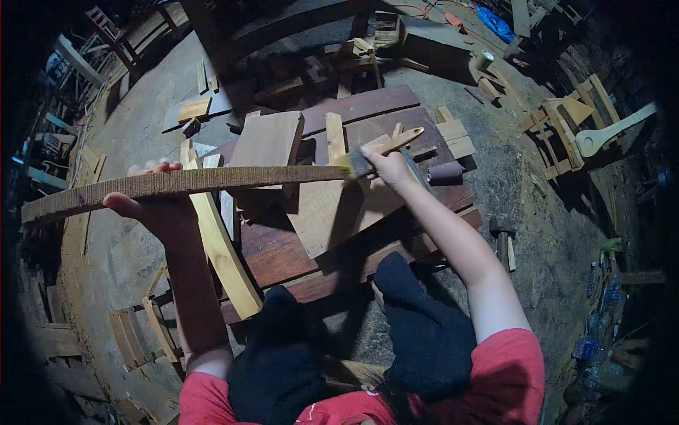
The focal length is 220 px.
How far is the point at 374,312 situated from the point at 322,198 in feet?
1.216

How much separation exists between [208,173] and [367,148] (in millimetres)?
280

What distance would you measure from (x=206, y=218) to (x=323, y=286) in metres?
0.336

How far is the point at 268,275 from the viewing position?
51.6cm

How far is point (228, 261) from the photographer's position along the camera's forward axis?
449 millimetres

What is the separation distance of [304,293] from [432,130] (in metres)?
0.595

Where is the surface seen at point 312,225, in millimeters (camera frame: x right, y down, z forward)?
(-62, 18, 479)

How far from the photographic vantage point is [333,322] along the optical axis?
0.590 m

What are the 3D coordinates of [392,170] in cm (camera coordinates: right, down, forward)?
(9.0, -8.2, 36.4)

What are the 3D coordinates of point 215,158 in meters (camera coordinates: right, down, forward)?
(-0.375, -0.178, 0.557)

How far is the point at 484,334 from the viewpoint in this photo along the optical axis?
175mm

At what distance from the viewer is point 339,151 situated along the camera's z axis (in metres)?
0.535

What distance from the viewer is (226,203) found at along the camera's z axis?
1.699 feet

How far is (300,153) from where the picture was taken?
55.6cm

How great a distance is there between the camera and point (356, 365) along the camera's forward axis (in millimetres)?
507

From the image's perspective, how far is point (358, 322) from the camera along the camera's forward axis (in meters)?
0.594
